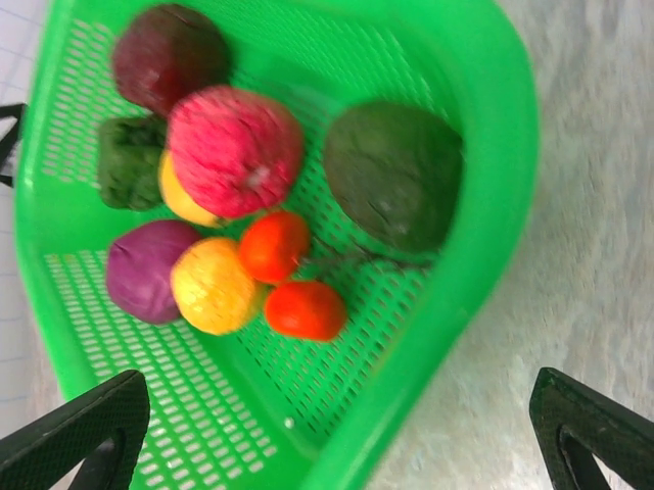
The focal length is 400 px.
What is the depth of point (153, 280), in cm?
25.5
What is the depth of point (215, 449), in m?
0.228
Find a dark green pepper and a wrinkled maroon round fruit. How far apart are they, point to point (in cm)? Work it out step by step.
Dark green pepper: pixel (133, 142), depth ≈ 29.6 cm
Wrinkled maroon round fruit: pixel (171, 53), depth ≈ 25.8 cm
Difference across the image ≈ 6.5 cm
Depth difference = 29.6 − 25.8 = 3.8 cm
Distance = √(difference across the image² + depth difference²) = √(6.5² + 3.8²) = 7.5 cm
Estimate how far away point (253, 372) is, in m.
0.274
